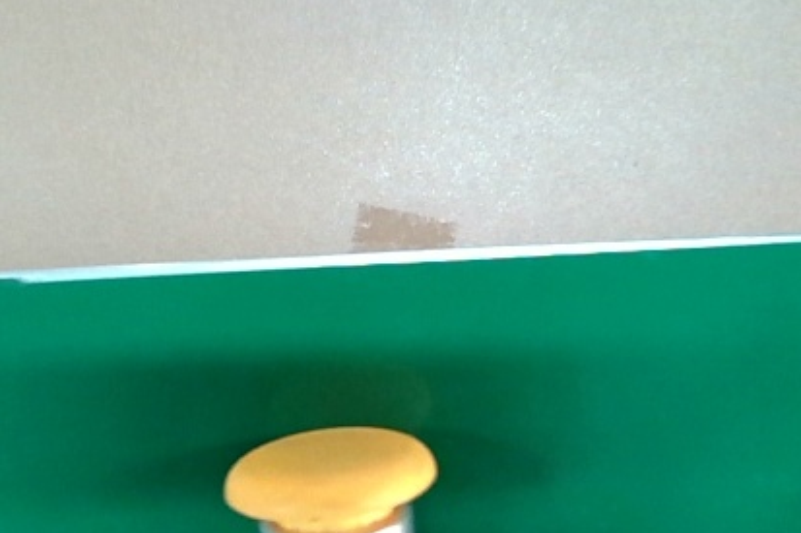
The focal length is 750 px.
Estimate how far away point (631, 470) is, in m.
0.153
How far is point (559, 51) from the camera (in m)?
0.212
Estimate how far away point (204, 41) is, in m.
0.215
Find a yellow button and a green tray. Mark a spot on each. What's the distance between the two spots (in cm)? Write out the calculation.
Yellow button: pixel (328, 483), depth ≈ 13.7 cm
Green tray: pixel (724, 448), depth ≈ 15.2 cm
Gap in the image plane ≈ 7.9 cm
Depth gap = 15.2 − 13.7 = 1.5 cm
Distance = √(gap in the image plane² + depth gap²) = √(7.9² + 1.5²) = 8.0 cm
